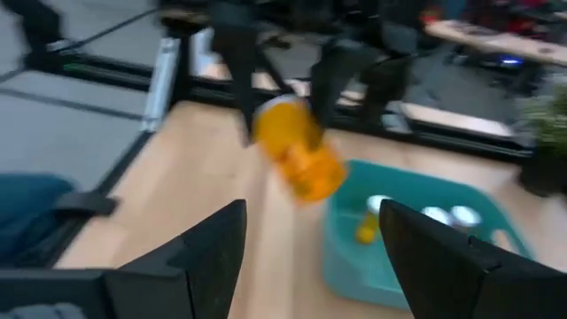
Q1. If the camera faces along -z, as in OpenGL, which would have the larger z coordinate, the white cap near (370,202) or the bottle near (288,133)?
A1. The bottle.

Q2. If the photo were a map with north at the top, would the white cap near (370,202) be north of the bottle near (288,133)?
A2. No.

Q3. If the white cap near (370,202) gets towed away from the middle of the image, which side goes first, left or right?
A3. Right.

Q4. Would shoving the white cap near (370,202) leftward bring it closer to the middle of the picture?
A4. Yes.

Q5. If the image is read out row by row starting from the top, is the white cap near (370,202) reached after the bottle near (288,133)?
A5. Yes.

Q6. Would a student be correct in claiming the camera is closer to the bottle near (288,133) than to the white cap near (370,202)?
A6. Yes.

